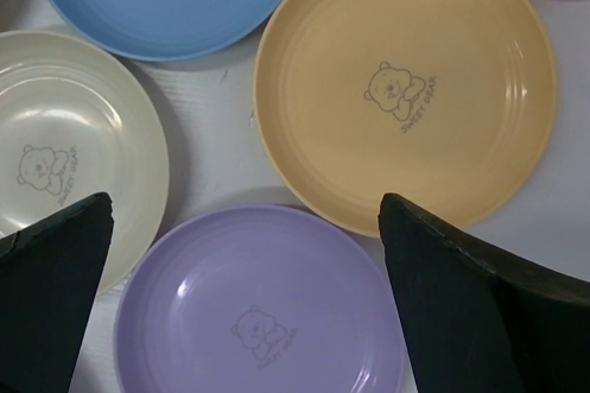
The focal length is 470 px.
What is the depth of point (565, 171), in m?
0.324
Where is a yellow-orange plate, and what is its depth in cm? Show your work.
Position in the image: (405, 89)
Opposite edges: (256, 103), (554, 68)
Apparent size = sqrt((554 - 256)^2 + (103 - 68)^2) = 300 px
Actual size ≈ 19.6 cm
Distance = focal length * actual size / apparent size = 470 * 19.6 / 300 = 30.7 cm
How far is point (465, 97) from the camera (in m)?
0.324
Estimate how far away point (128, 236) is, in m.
0.335
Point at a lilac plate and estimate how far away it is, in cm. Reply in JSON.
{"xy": [262, 327], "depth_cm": 33.6}
